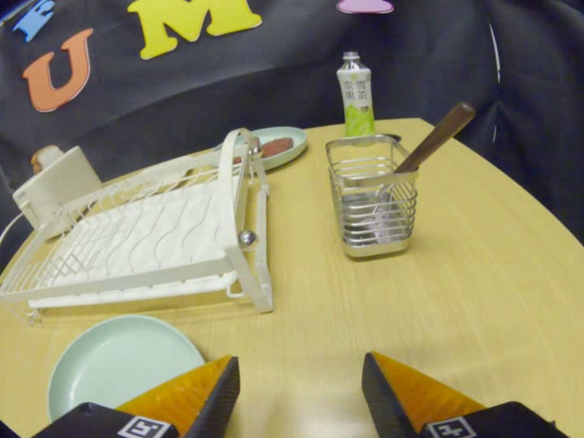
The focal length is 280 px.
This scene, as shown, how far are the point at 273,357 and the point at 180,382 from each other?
10.6cm

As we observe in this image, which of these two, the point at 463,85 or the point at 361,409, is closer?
the point at 361,409

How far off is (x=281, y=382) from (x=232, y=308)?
97 millimetres

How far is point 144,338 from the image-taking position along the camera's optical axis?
0.711 ft

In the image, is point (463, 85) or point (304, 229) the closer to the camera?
point (304, 229)

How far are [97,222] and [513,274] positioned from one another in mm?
640

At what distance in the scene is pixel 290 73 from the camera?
63.1cm

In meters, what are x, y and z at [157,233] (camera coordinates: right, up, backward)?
(-0.194, -0.019, -0.371)

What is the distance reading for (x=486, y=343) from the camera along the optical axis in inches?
6.09

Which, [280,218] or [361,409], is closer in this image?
[361,409]

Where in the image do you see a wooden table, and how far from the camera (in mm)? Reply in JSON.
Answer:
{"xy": [505, 295], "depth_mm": 185}

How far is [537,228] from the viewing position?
0.767 ft

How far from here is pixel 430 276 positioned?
0.748ft

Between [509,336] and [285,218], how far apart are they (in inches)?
11.51

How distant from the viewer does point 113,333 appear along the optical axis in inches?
8.63

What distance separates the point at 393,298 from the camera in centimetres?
21.8

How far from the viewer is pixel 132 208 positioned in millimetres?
454

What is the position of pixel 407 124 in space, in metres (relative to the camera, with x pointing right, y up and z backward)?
(0.275, 0.274, -0.606)
